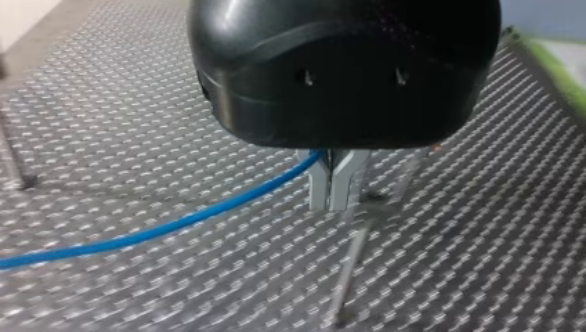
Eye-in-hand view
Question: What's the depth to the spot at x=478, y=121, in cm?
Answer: approximately 56.3 cm

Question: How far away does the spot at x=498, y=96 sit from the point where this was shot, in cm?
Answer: approximately 62.2 cm

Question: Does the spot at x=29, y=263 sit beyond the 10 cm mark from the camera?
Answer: yep

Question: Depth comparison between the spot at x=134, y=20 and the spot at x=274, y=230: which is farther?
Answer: the spot at x=134, y=20

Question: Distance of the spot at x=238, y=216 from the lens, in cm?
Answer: approximately 38.5 cm

